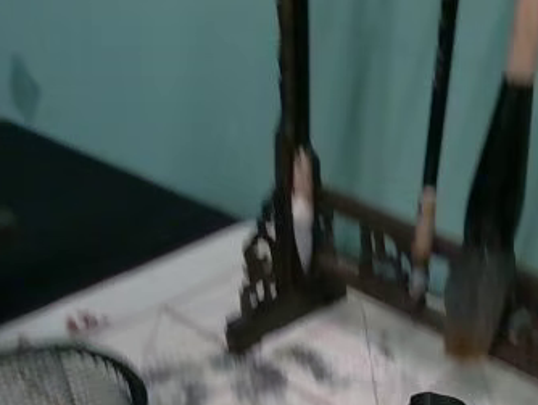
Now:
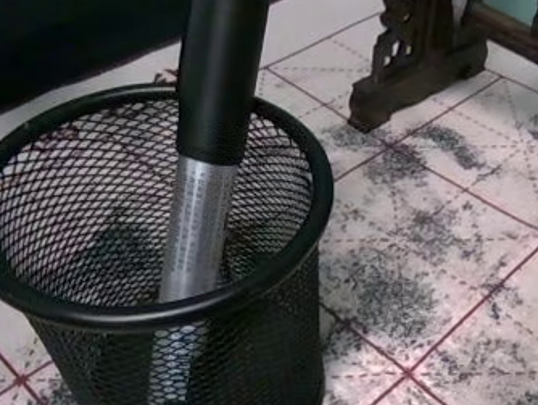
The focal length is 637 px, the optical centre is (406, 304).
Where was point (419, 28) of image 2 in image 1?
[280, 271]
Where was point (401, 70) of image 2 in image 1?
[268, 305]
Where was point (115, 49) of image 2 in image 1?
[37, 299]
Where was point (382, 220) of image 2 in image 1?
out of view
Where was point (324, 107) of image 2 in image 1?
[207, 340]
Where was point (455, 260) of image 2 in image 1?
out of view
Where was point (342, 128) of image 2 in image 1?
[220, 356]
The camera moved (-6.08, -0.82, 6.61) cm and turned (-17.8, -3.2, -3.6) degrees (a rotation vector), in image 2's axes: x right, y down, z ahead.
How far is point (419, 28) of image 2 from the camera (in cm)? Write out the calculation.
Match in image 1: (280, 271)
Lens distortion: small
Without the rotation = (280, 271) rotated by (17.8, 3.2, 3.6) degrees = (318, 56)
Disparity in x = 318 - 419 = -101 px
Pixels from centre = 318 - 406 = -88 px
Depth = (focal length · move right - pixels from centre · move ahead) / disparity = (637 · (-6.08) - (-88) · 6.61) / (-101) = (-3872.96 - (-581.68)) / (-101) = -3291.28 / (-101) = 32.6 cm
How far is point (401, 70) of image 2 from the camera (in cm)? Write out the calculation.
Match in image 1: (268, 305)
Lens distortion: small
Without the rotation = (268, 305) rotated by (17.8, 3.2, 3.6) degrees = (306, 94)
Disparity in x = 306 - 401 = -95 px
Pixels from centre = 306 - 406 = -100 px
Depth = (focal length · move right - pixels from centre · move ahead) / disparity = (637 · (-6.08) - (-100) · 6.61) / (-95) = (-3872.96 - (-661)) / (-95) = -3211.96 / (-95) = 33.8 cm
